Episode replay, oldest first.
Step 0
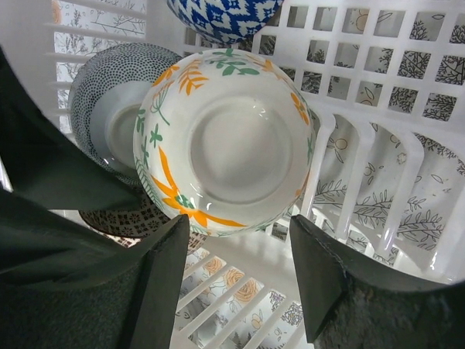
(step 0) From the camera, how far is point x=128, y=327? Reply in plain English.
That's 0.071 m.

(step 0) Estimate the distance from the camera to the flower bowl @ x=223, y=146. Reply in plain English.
That's 0.153 m.

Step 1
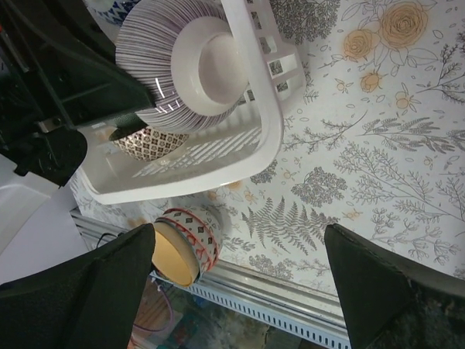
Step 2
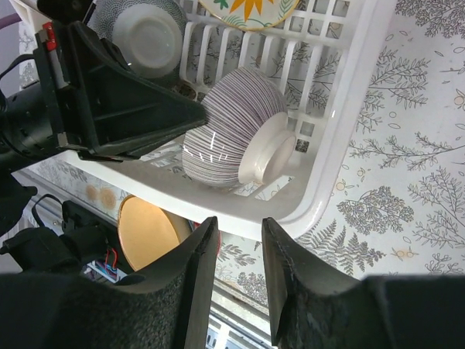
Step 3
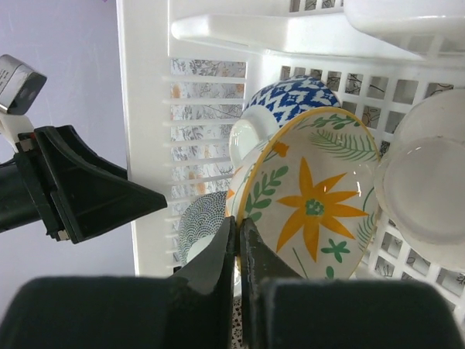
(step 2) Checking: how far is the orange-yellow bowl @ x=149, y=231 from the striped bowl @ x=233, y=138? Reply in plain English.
It's about 0.173 m.

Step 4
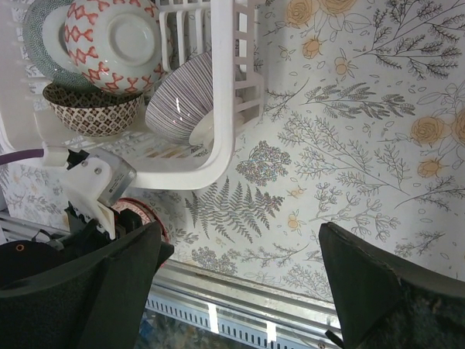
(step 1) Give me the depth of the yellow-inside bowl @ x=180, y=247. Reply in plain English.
Maybe 0.434 m.

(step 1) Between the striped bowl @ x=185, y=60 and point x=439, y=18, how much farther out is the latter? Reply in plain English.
Roughly 0.048 m.

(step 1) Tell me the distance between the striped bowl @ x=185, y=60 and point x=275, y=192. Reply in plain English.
Estimated: 0.267 m.

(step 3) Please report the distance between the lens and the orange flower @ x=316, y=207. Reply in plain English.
Depth: 0.203 m.

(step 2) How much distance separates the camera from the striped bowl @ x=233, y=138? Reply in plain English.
0.229 m, roughly.

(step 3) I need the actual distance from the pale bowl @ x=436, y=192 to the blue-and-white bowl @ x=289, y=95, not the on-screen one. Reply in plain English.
My estimate is 0.133 m.

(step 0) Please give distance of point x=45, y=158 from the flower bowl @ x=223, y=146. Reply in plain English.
About 0.109 m.

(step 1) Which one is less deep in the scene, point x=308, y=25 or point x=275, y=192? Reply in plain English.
Point x=308, y=25 is closer to the camera.

